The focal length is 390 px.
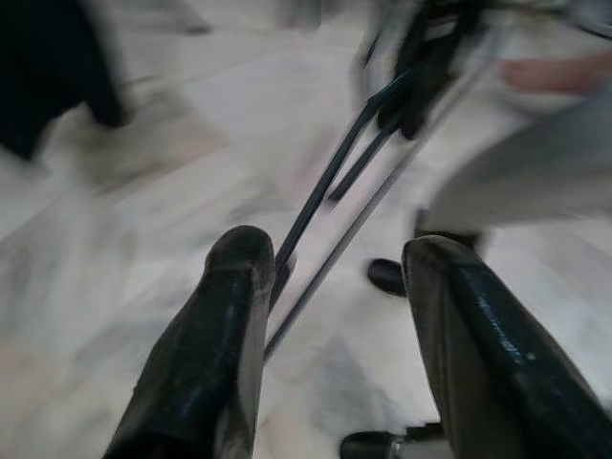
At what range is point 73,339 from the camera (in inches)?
32.26

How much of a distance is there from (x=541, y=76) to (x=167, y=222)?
3.106 feet

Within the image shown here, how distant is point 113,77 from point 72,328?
0.537 meters

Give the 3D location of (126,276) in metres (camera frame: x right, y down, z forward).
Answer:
(-0.406, 0.097, 0.851)

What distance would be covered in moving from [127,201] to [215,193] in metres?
0.206

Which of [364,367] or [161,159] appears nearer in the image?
[364,367]

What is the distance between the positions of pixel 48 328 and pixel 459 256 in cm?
97.5

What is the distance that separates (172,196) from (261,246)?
87.9 cm

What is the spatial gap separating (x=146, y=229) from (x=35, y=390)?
0.392 meters

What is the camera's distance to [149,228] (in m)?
0.884

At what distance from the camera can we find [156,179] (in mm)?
923

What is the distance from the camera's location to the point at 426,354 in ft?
0.286

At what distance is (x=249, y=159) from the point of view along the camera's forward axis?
0.951m

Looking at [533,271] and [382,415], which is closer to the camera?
[382,415]

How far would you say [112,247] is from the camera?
0.871 metres

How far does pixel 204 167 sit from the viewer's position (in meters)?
0.937

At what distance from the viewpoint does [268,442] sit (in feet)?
2.410

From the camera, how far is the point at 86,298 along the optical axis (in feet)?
2.757

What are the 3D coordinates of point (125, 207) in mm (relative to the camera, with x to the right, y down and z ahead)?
(-432, -58, 899)

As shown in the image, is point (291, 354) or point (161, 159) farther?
point (161, 159)

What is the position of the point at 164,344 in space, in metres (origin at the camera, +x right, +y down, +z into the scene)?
(-0.026, 0.020, 0.069)
